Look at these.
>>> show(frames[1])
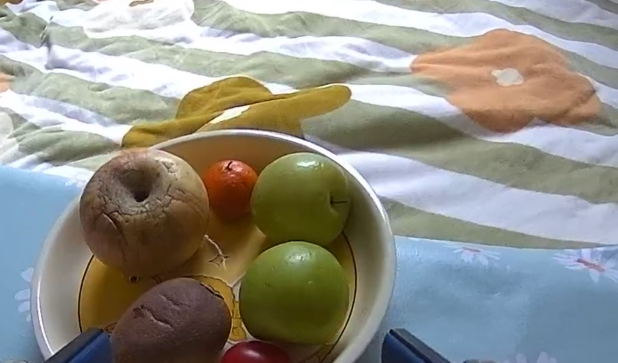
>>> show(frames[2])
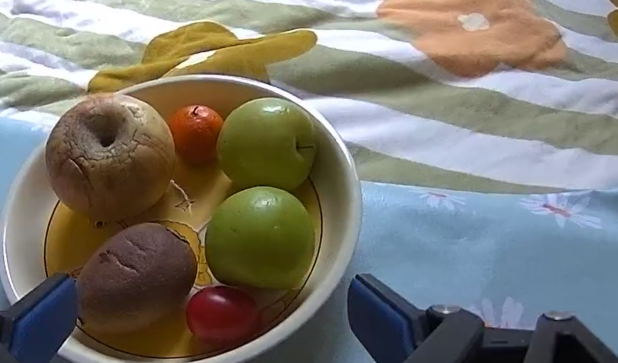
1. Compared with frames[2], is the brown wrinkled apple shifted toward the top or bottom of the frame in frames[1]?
bottom
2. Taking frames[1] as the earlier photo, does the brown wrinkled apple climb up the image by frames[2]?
yes
